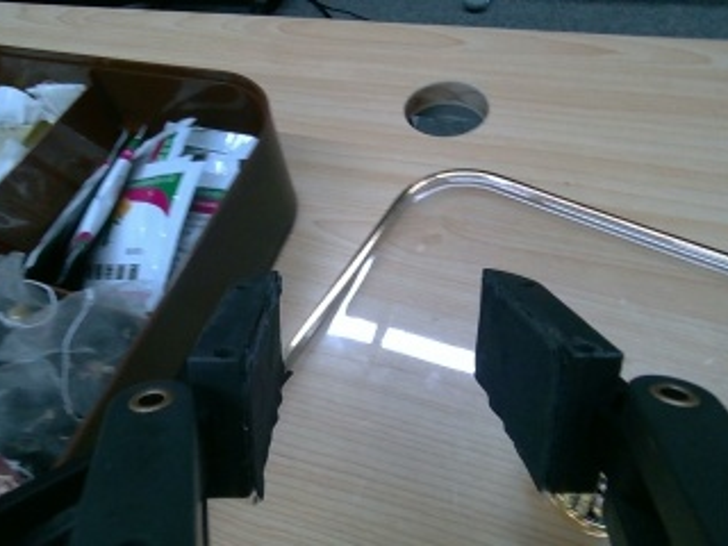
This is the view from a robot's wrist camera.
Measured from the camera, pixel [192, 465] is 54mm away.
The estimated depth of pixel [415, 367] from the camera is 214mm.
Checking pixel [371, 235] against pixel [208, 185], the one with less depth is pixel [208, 185].
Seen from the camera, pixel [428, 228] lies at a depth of 253mm.
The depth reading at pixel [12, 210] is 237mm.
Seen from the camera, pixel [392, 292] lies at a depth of 235mm.
